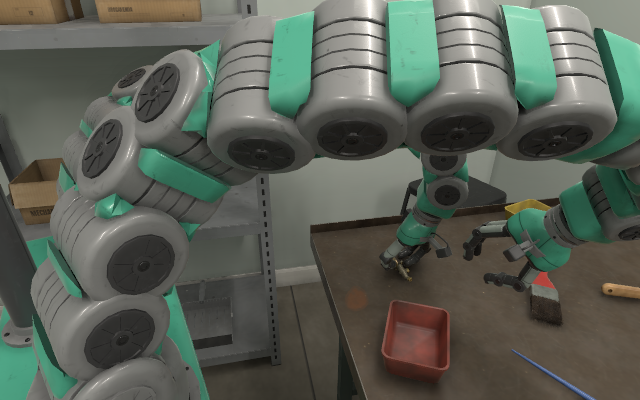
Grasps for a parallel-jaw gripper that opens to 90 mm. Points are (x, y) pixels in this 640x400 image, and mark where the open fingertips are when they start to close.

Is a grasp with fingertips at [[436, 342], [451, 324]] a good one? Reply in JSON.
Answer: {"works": false, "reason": "slips"}

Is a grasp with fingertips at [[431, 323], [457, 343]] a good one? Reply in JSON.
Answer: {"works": false, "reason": "off_balance"}

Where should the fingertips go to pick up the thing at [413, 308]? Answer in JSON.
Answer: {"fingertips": [[429, 349], [458, 354]]}

